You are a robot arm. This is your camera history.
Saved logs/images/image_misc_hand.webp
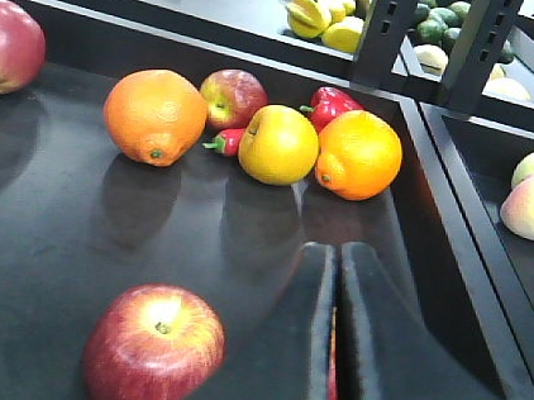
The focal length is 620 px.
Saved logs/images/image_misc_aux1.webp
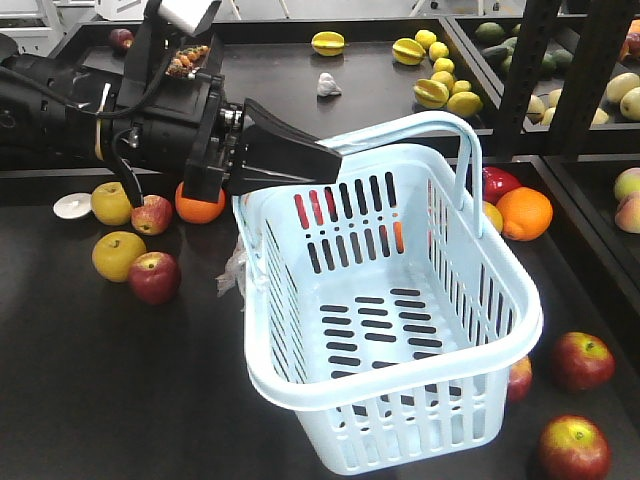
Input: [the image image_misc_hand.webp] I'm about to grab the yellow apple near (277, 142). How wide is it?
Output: The real width of the yellow apple near (277, 142) is roughly 8.1 centimetres.
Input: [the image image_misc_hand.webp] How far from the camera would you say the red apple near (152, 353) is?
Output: In camera coordinates, the red apple near (152, 353) has a depth of 33.9 centimetres.
